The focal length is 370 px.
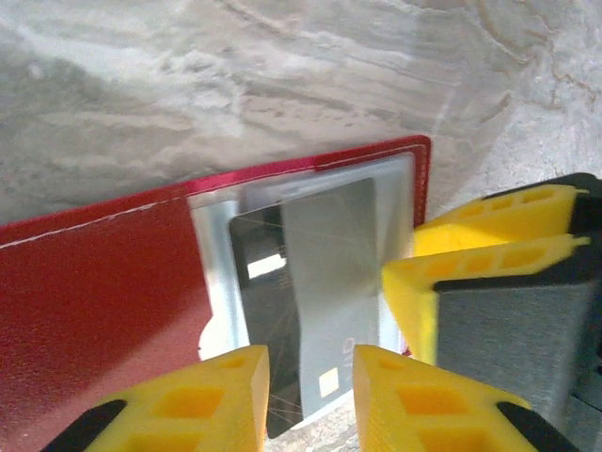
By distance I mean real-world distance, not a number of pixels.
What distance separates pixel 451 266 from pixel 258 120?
0.07 metres

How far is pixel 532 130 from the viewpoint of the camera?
0.647 feet

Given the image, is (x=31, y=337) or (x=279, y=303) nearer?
(x=31, y=337)

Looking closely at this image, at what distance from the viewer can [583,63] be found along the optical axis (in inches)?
8.11

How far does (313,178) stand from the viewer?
12.2 cm

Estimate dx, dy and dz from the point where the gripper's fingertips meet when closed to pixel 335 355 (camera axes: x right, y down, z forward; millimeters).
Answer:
(10, 14, 48)

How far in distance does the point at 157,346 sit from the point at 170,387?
42 millimetres

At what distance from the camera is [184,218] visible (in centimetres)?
10.2

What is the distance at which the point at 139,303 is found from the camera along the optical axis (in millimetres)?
101

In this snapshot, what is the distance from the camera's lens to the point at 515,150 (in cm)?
19.3

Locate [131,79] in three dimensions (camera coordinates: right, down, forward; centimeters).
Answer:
(-4.2, -3.6, 8.9)

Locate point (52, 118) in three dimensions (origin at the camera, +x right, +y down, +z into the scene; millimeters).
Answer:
(-57, -24, 82)

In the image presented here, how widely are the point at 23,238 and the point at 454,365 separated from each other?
0.12 metres

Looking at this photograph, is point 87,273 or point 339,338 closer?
point 87,273

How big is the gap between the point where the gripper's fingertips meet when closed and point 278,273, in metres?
0.04

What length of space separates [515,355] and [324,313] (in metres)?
0.06

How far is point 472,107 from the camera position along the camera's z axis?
0.536ft

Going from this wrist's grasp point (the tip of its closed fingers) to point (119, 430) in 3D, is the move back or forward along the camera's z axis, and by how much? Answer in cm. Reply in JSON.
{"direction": "back", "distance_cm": 3.8}

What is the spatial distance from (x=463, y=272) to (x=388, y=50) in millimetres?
80

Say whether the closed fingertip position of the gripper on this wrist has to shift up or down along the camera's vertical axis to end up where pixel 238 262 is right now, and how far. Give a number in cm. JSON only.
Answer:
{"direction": "up", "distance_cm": 2.4}

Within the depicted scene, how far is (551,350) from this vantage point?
89 millimetres

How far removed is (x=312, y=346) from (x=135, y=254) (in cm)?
7.0

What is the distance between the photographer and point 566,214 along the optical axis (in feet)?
0.40

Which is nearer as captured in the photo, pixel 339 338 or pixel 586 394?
pixel 586 394

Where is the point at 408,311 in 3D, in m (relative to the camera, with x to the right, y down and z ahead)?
(0.033, 0.027, 0.118)

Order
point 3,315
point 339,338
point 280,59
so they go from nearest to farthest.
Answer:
point 3,315, point 280,59, point 339,338

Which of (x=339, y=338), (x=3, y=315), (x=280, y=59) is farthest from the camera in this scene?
(x=339, y=338)
